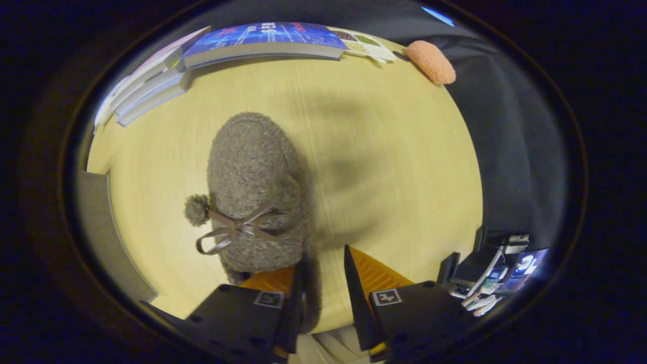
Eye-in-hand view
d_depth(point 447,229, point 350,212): 3 inches
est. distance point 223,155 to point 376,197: 7 inches
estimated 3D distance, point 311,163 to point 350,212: 3 inches
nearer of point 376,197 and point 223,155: point 223,155
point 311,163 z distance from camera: 7 inches
